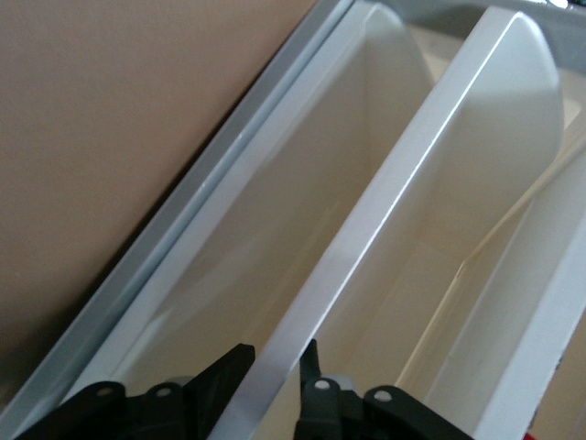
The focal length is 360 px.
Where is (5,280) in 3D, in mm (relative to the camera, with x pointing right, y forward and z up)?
(-98, 119, -19)

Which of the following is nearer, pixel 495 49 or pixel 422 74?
pixel 495 49

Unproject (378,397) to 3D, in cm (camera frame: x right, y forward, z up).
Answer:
(2.5, 10.8, -5.3)

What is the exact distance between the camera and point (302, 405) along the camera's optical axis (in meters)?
0.105

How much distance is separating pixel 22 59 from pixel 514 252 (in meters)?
0.233

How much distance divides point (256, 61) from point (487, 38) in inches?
4.02

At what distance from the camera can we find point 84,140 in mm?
116

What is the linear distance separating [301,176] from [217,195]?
0.203 feet

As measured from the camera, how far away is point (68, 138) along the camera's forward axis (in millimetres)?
112

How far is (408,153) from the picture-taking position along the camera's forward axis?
5.48 inches

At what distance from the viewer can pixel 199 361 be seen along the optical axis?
209 mm

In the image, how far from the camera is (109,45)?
0.108 meters

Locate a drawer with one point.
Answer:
(385, 228)

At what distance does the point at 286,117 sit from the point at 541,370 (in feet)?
0.455

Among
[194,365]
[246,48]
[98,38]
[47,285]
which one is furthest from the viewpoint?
[194,365]

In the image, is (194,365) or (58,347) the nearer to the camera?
(58,347)

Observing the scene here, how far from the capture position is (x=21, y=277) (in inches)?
4.82

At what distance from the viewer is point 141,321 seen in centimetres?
14.9
